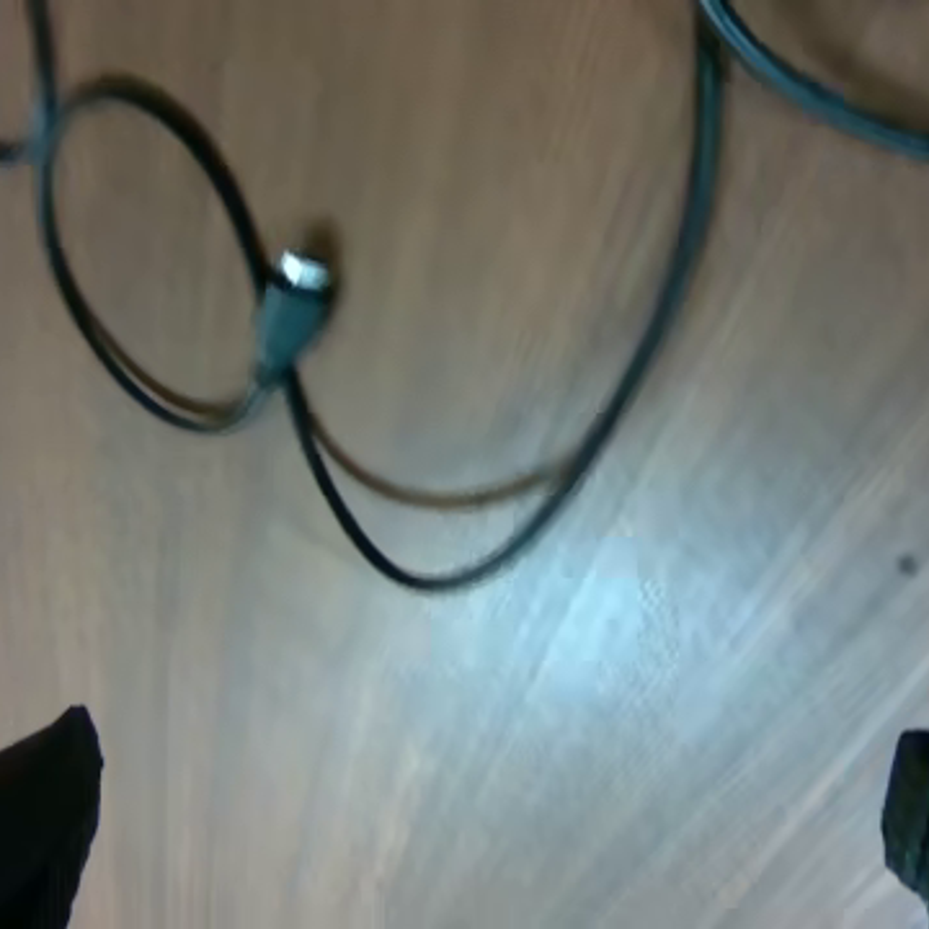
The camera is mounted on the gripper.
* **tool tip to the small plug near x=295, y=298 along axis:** 0.193 m
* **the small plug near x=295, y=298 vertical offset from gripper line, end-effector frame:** 0.008 m up
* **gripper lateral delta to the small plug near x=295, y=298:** 0.068 m to the left
